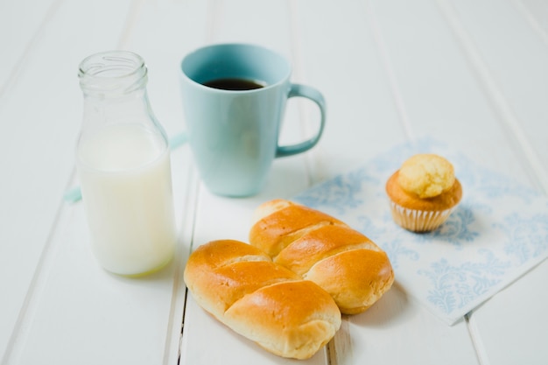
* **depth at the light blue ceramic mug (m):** 0.603
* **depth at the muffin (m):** 0.596
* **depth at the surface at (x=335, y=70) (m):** 0.823
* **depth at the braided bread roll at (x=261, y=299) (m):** 0.517
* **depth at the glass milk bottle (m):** 0.547
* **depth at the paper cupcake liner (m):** 0.605
